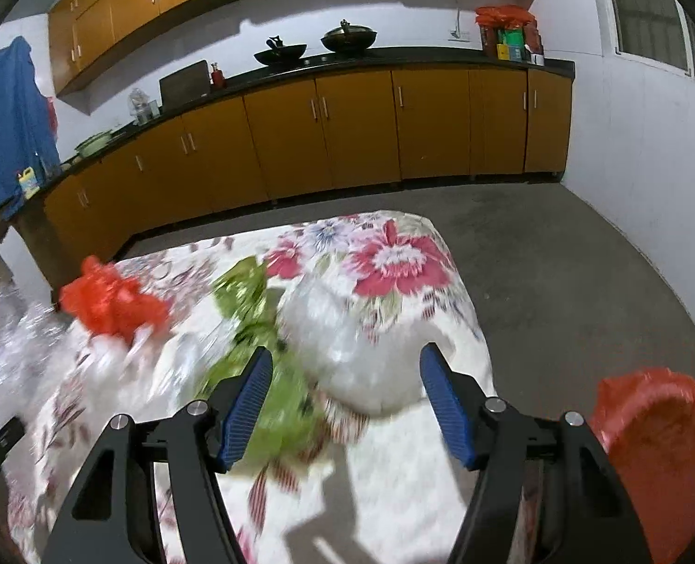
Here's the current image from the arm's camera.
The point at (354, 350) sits 16.7 centimetres from the camera.
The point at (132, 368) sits 20.3 centimetres from the camera.
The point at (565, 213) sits 121.1 centimetres from the camera.
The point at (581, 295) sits 80.5 centimetres from the camera.
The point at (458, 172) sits 146.6 centimetres from the camera.
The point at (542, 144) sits 129.5 centimetres from the camera.
